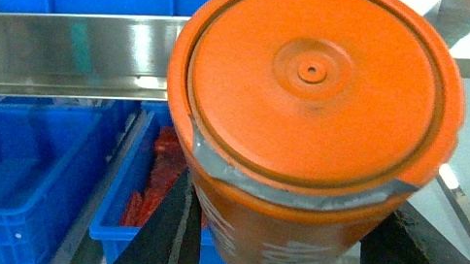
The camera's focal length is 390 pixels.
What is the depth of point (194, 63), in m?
0.065
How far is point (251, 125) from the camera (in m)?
0.061
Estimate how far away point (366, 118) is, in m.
0.061
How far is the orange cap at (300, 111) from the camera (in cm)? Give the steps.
Physical size ≈ 4.6 cm
Edge pixels: (207, 3), (389, 214)
Size in the image = √((389 − 207)² + (214 − 3)²) = 279 px
Distance = focal length × physical size ÷ size in the image = 390 × 4.6 ÷ 279 = 6.4 cm
